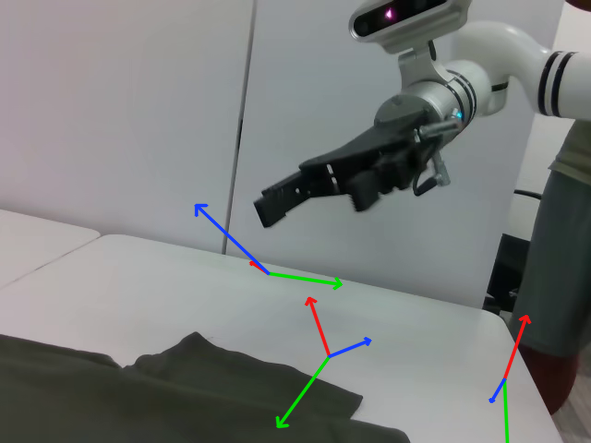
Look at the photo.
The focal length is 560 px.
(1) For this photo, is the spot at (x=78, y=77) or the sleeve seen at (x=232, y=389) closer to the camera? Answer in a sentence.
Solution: The nearer one is the sleeve seen at (x=232, y=389).
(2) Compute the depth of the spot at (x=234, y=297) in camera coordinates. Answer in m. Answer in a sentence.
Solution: The depth is 0.698 m.
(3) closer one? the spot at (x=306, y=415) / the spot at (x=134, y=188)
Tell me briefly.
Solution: Closer: the spot at (x=306, y=415)
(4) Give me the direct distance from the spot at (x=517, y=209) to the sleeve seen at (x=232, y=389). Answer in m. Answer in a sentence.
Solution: The distance is about 2.083 m.
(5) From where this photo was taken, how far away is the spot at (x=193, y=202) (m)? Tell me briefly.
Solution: Estimated at 0.844 m.
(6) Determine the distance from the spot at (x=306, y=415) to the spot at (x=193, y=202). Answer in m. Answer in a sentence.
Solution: My estimate is 0.453 m.
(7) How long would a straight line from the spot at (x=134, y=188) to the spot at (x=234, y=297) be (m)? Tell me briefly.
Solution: About 0.269 m.
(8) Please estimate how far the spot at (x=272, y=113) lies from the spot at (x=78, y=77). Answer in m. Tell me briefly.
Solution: Close to 0.288 m.
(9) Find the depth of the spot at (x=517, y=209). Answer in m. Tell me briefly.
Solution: Depth: 2.321 m.
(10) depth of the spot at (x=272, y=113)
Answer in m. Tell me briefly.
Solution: About 0.795 m.
